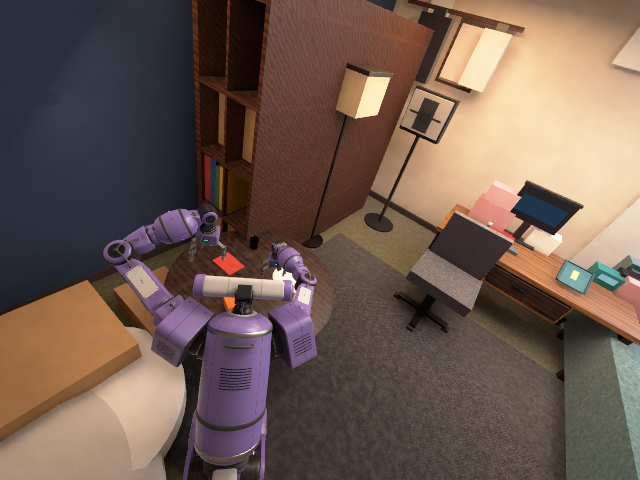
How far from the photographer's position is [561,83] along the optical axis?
2.618 metres

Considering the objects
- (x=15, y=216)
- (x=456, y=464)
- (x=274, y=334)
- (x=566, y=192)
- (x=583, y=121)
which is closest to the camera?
(x=274, y=334)

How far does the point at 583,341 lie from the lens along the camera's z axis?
2.332m

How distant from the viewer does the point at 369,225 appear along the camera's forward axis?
3.596 metres

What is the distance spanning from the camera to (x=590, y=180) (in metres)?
2.755

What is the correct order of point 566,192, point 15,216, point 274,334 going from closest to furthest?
point 274,334
point 15,216
point 566,192

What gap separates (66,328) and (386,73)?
255.4cm

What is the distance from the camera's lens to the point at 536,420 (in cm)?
210.6

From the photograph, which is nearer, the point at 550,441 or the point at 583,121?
the point at 550,441

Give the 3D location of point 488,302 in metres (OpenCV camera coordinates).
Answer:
(1.813, 0.673, 3.031)

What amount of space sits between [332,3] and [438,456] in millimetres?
2746

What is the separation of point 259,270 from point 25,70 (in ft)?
4.949

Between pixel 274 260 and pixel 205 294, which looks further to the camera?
pixel 274 260

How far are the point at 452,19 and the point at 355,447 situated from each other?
145.60 inches

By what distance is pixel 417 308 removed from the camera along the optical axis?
2.613 meters

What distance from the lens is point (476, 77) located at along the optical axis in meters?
2.802

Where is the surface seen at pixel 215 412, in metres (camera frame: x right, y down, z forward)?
(-0.321, 0.529, 0.864)

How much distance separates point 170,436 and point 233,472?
737mm

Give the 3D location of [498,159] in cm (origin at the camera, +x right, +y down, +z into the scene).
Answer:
(199.0, -89.8, 314.0)

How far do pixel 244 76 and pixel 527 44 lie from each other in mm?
2733

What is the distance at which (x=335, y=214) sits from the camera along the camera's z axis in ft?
10.764

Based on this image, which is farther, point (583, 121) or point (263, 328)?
point (583, 121)

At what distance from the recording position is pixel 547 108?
274.1 centimetres
